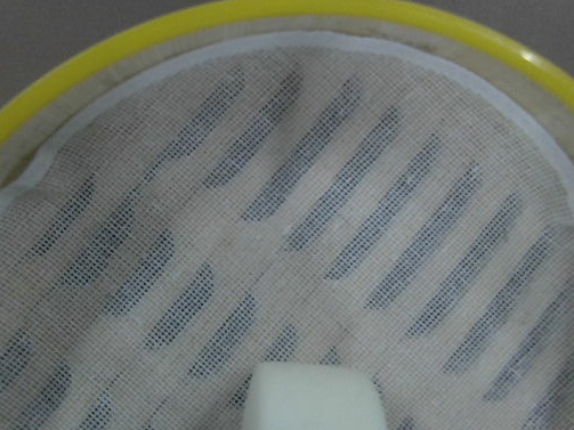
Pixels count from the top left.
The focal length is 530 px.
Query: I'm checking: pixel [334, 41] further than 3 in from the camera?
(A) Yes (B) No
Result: A
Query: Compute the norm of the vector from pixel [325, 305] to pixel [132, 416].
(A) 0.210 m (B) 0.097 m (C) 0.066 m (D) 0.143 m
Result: C
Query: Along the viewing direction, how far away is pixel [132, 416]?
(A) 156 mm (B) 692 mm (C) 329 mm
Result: A
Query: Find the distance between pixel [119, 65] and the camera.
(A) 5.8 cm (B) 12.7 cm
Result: B
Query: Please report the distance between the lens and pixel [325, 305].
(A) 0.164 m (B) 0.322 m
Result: A
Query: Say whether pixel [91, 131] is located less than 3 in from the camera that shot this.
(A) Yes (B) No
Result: B
